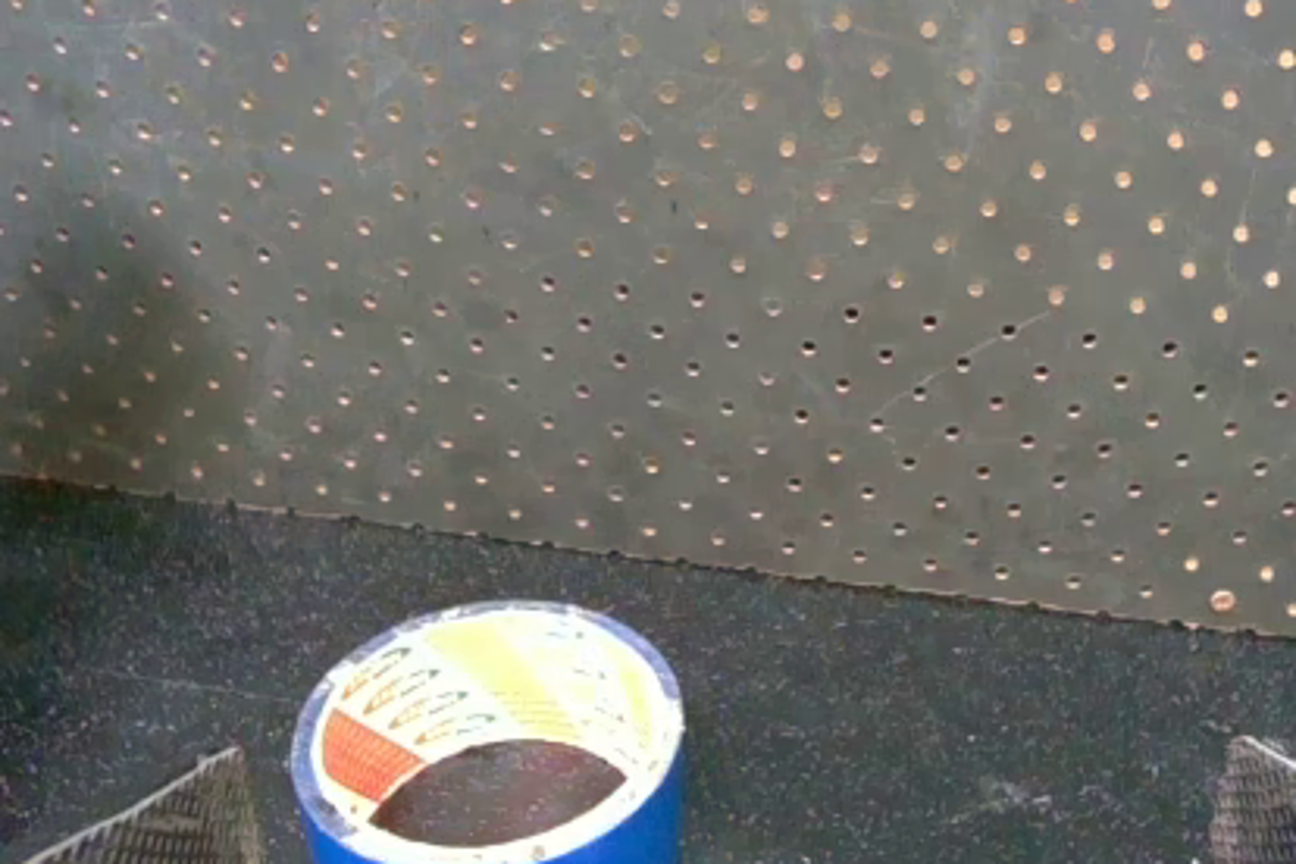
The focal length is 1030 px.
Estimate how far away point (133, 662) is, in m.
0.327
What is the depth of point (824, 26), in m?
0.301
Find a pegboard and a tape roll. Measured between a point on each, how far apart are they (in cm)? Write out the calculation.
Pegboard: pixel (1103, 252), depth: about 31.6 cm
Tape roll: pixel (489, 727), depth: about 29.9 cm
Offset in the image plane: about 23.3 cm
Depth offset = 31.6 - 29.9 = 1.7 cm
Total distance = sqrt(offset in the image plane^2 + depth offset^2) = sqrt(23.3^2 + 1.7^2) = 23.4 cm
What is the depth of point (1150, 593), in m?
0.361
